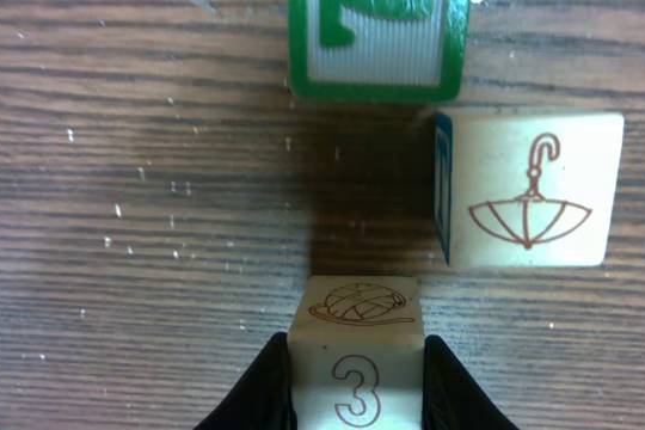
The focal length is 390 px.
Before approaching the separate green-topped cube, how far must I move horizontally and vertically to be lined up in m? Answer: right 0.001 meters, then up 0.069 meters
